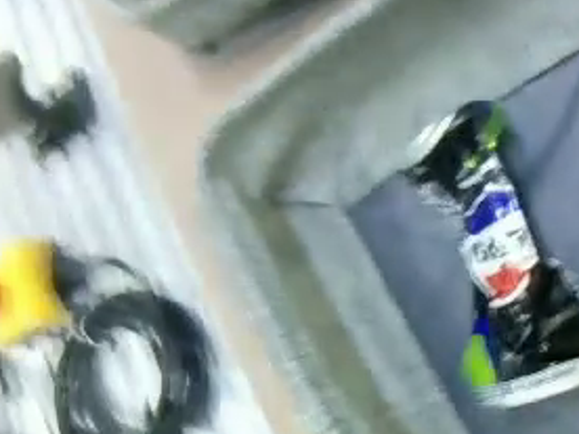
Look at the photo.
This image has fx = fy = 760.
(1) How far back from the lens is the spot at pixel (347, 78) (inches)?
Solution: 14.0 in
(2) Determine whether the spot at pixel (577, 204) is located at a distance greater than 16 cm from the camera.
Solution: yes
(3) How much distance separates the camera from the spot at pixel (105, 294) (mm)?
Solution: 620 mm
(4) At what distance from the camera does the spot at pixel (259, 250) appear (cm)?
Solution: 33.2 cm
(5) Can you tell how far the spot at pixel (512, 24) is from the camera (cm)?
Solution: 33.8 cm
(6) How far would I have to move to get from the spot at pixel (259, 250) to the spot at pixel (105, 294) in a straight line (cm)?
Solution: 32.4 cm
